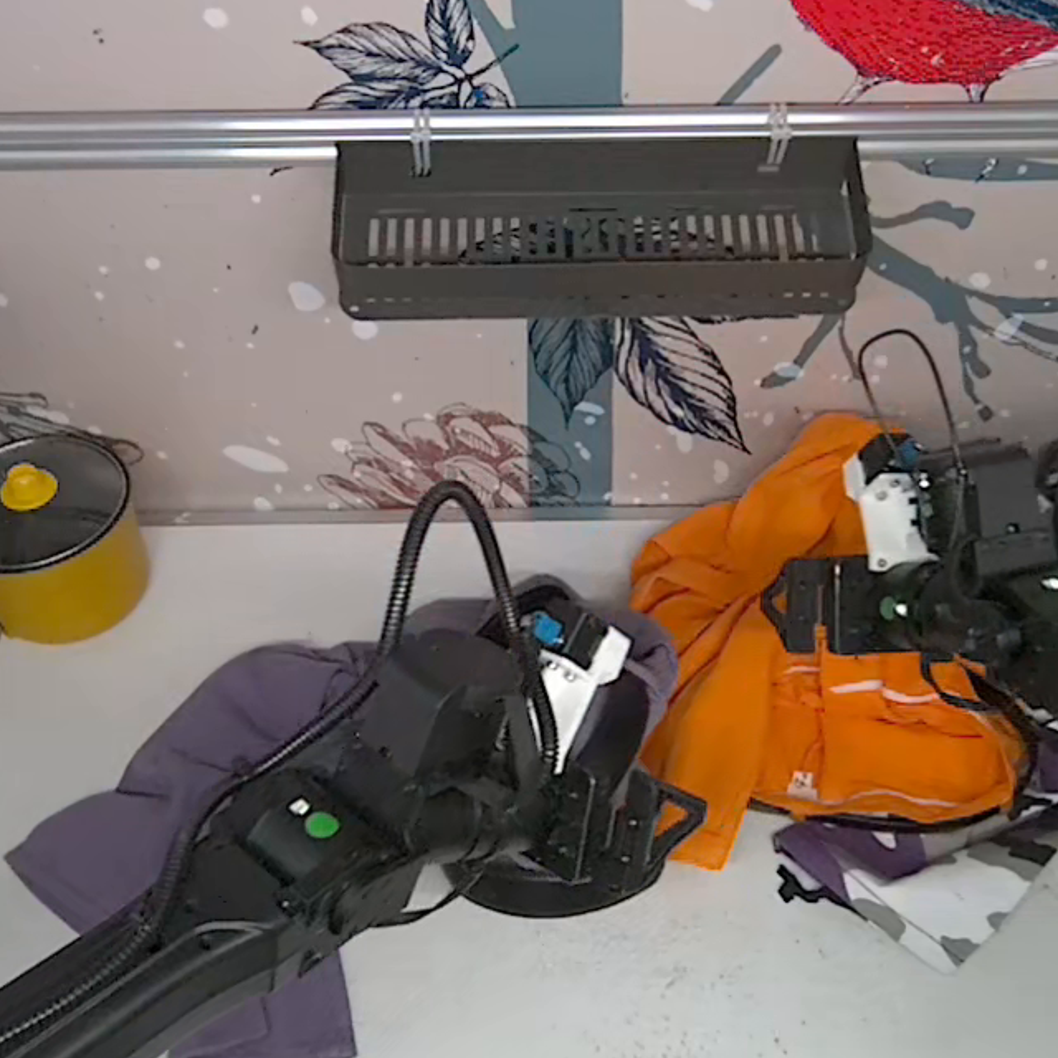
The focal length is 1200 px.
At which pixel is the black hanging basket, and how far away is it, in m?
(433, 230), 1.082 m
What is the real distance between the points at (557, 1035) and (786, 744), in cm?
32.4
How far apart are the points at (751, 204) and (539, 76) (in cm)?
19.5
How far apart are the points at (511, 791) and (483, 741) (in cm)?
6.9
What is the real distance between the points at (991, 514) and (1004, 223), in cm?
47.1
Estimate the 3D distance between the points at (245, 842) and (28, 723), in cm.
63.7
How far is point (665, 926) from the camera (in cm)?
94.4
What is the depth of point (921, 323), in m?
1.12
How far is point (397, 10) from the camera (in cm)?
90.7
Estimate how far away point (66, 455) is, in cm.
112.8
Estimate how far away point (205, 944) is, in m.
0.51
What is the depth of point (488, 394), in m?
1.18
